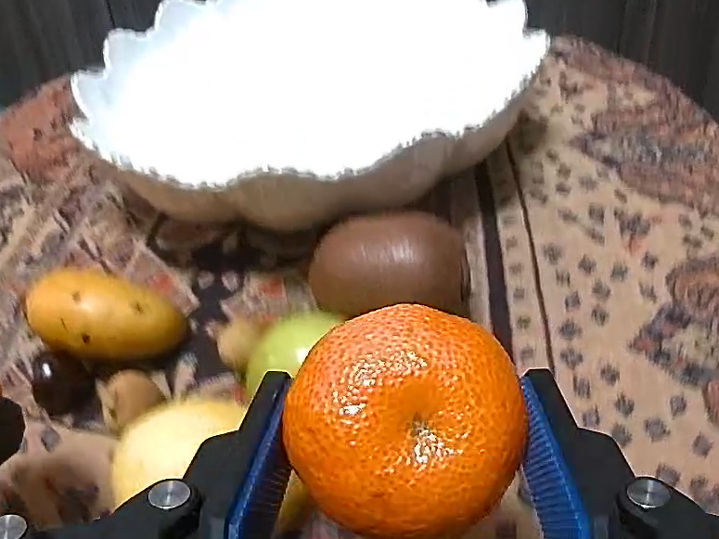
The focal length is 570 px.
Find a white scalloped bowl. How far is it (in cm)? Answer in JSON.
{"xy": [316, 96], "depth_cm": 38.8}
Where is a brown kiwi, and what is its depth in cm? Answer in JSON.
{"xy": [368, 263], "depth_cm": 21.1}
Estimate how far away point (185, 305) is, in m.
0.255
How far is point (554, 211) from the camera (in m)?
0.294
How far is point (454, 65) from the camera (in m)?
0.376
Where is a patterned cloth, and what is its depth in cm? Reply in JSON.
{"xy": [631, 263], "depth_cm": 26.2}
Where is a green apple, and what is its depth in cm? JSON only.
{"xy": [291, 339], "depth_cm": 18.8}
